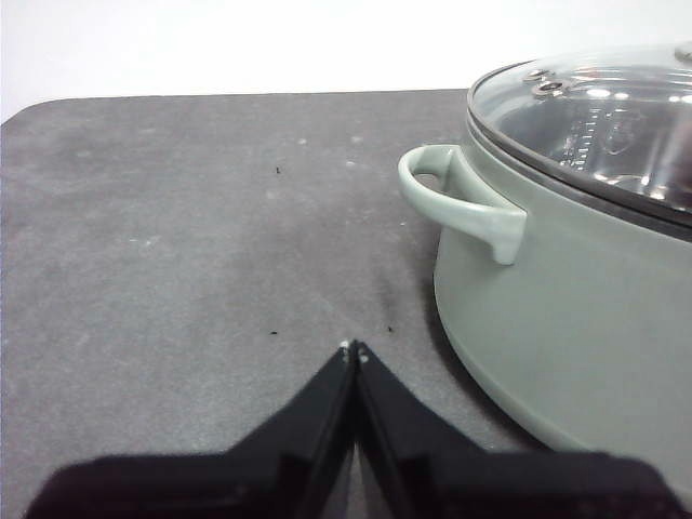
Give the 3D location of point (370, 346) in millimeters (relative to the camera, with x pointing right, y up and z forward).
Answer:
(10, -53, 302)

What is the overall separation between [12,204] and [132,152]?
137mm

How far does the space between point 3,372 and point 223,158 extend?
311 mm

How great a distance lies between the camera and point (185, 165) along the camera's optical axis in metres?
0.51

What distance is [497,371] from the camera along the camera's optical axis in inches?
9.15

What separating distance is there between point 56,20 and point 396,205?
1.761ft

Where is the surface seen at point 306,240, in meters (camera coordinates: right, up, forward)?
(-0.039, 0.016, 0.399)

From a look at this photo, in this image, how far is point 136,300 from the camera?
33.5 cm

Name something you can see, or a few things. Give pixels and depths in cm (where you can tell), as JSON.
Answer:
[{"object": "lid", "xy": [606, 120]}, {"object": "pot", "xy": [573, 314], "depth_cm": 18.8}]

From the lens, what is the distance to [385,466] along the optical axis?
8.3 cm

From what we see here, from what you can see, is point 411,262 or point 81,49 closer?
point 411,262

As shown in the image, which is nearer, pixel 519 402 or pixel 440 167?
pixel 519 402

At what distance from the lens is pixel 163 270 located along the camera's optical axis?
0.36m

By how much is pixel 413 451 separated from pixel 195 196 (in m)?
0.42

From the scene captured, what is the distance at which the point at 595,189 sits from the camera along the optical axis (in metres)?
0.17

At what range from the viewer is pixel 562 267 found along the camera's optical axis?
0.18 meters

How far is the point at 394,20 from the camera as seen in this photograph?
68.7cm

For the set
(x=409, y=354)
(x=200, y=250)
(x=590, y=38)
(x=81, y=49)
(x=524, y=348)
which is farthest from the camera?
(x=590, y=38)
